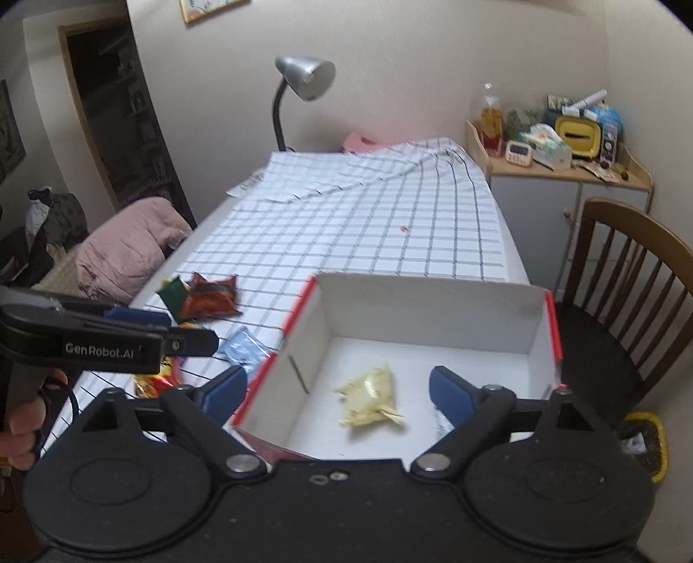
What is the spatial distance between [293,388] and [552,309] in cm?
29.0

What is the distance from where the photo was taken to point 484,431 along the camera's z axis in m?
0.067

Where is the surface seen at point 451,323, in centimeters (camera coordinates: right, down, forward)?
(13.3, 3.4, 37.5)

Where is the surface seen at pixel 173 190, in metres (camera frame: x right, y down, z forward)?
(-1.715, -1.074, 2.855)

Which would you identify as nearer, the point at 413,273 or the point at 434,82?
the point at 413,273

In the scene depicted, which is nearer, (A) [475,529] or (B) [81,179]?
(A) [475,529]

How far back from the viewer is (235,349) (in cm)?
44.2

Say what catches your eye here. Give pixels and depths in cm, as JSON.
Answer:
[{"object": "yellow packet", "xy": [370, 396], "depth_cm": 33.7}]

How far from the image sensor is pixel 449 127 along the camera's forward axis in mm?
987

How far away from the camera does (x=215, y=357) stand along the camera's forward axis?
46.3 centimetres

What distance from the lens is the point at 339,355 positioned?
1.405 feet

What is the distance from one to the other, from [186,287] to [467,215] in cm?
58.1

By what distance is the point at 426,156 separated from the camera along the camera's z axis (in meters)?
0.858

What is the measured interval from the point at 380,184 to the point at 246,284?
0.469 meters

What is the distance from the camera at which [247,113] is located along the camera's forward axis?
109.0 centimetres

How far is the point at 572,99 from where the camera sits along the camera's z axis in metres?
0.764

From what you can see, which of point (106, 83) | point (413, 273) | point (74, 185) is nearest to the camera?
point (413, 273)

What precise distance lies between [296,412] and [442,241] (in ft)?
1.351
